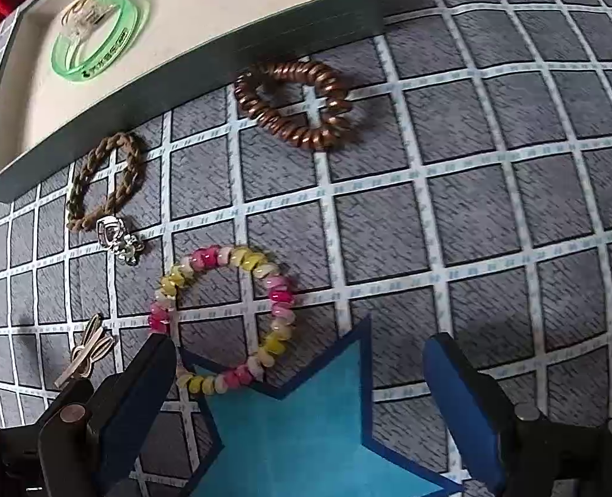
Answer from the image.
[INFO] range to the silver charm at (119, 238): 17.0 cm
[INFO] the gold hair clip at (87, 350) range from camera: 16.7 cm
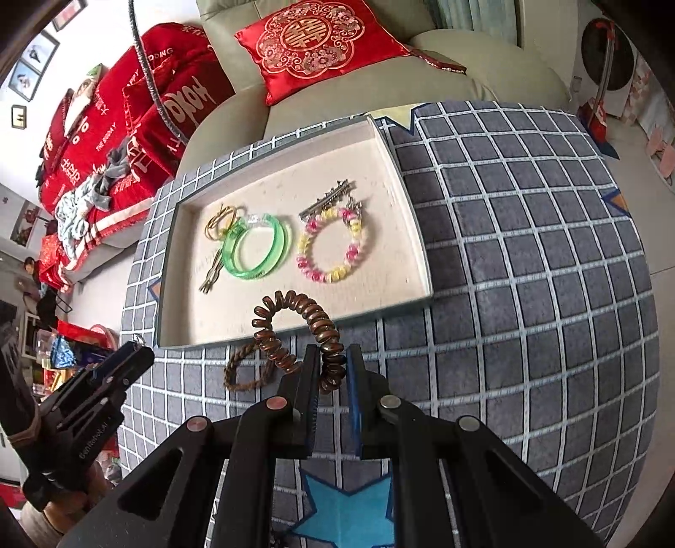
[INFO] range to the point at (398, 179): 20.6 cm
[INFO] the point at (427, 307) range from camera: 19.2 cm
